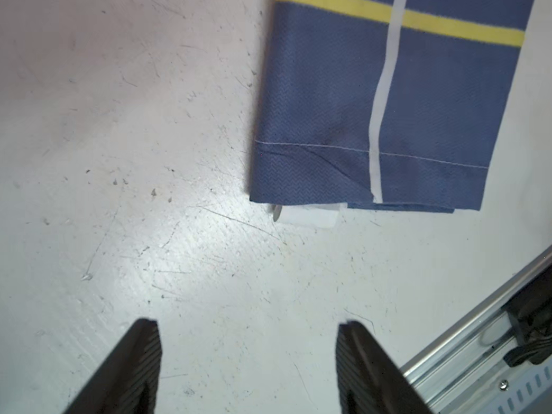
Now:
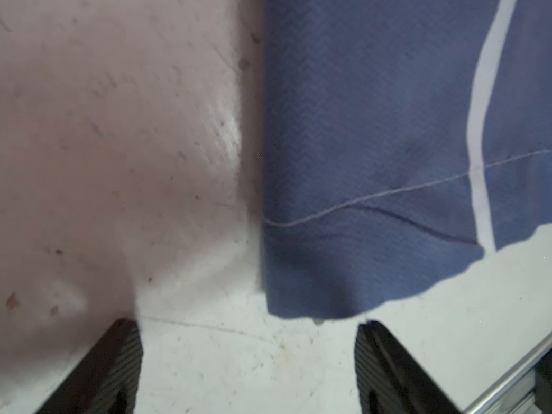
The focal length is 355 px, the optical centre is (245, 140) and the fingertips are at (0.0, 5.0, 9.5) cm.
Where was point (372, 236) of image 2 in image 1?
[308, 163]
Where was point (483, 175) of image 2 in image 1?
[378, 156]
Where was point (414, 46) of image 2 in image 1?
[337, 73]
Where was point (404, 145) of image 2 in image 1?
[332, 124]
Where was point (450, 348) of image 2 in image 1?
[413, 271]
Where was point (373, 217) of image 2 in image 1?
[310, 154]
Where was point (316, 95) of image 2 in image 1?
[286, 80]
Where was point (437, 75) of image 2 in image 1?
[351, 93]
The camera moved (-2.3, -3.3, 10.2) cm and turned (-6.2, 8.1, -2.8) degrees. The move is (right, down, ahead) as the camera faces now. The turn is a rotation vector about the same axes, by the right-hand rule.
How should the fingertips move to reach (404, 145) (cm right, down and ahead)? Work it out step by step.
Match in image 1: (332, 124)
Lens distortion: small
With the camera's turn undone = (332, 124) rotated by (6.2, -8.1, 2.8) degrees = (282, 89)
Parallax in x = 282 − 404 = -122 px
Pixels from centre = 282 − 245 = 37 px
Depth = (focal length × move right − pixels from centre × move ahead) / parallax = (355 × (-2.3) − 37 × 10.2) / (-122) = (-816.5 − 377.4) / (-122) = -1193.9 / (-122) = 9.8 cm
Right of the camera = (x − centre x) × depth / focal length = (404 − 245) × 9.8 / 355 = 4.4 cm
Down from the camera = (y − centre y) × depth / focal length = (145 − 140) × 9.8 / 355 = 0.1 cm
Offset = (right, down, depth) − fingertips = (4.4, 0.1, 9.8) − (0.0, 5.0, 9.5) = (4.4, -4.9, 0.3) cm
Between the fingers? no
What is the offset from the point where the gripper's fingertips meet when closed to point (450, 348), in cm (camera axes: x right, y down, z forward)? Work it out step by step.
Match in image 1: (413, 271)
Lens distortion: small
With the camera's turn undone = (413, 271) rotated by (6.2, -8.1, 2.8) degrees = (346, 229)
Parallax in y = 229 − 348 = -119 px
Pixels from centre = 229 − 140 = 89 px
Depth = (focal length × move down − pixels from centre × move ahead) / parallax = (355 × (-3.3) − 89 × 10.2) / (-119) = (-1171.5 − 907.8) / (-119) = -2079.3 / (-119) = 17.5 cm
Right of the camera ≈ 10.1 cm
Down from the camera ≈ 9.6 cm
Offset = (right, down, depth) − fingertips = (10.1, 9.6, 17.5) − (0.0, 5.0, 9.5) = (10.1, 4.6, 8.0) cm
Between the fingers? no
